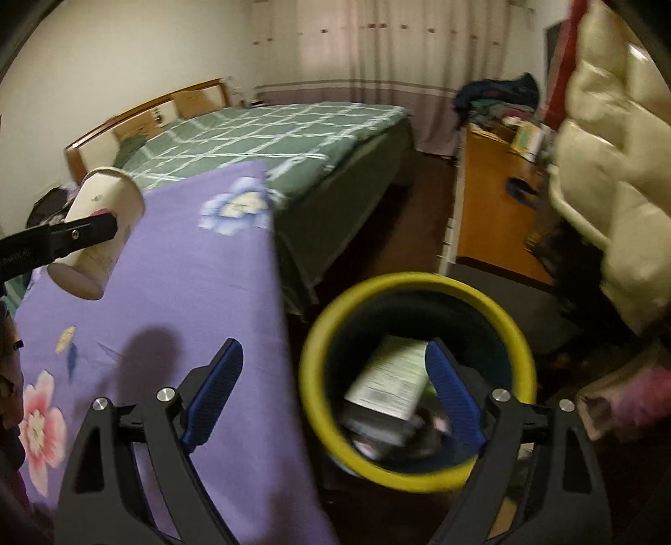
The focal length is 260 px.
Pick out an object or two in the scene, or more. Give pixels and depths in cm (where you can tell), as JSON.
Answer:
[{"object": "cream puffy jacket", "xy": [608, 146]}, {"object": "green checked bed", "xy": [260, 134], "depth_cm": 130.1}, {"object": "yellow-rimmed trash bin", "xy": [420, 474]}, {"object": "white printed packet", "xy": [390, 382], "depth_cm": 27.4}, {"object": "orange wooden desk", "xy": [495, 209], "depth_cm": 62.4}]

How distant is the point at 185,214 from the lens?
347mm

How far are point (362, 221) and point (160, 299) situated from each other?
1047 millimetres

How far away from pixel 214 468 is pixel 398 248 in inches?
56.33

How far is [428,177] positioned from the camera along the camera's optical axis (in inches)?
82.49

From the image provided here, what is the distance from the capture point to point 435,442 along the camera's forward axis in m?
0.274

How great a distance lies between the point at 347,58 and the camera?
6.806 ft

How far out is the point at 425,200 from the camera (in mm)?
1818

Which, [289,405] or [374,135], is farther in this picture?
[374,135]

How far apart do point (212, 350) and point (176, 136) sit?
2.216m

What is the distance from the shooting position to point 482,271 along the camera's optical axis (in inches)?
19.28

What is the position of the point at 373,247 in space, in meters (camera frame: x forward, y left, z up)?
(1.465, -0.236, 0.155)

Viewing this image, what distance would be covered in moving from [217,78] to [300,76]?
0.991 m

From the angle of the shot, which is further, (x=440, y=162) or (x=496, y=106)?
(x=440, y=162)

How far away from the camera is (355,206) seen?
3.586ft

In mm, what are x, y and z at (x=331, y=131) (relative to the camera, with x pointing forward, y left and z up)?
(1144, 8, 712)

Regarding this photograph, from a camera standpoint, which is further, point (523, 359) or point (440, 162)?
point (440, 162)

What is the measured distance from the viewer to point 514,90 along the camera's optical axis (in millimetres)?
1182
